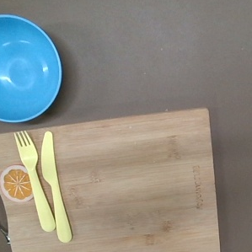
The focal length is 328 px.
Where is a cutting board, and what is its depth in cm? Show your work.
Location: (120, 192)
Opposite edges: (4, 206), (214, 182)
Span in pixels = √((214 - 4)² + (206 - 182)²) = 211 px
Actual span ≈ 32.2 cm
Distance = focal length · actual span / span in pixels = 328 · 32.2 / 211 = 50.1 cm
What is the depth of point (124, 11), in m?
0.451
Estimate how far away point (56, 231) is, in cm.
50.8
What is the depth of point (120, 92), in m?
0.475
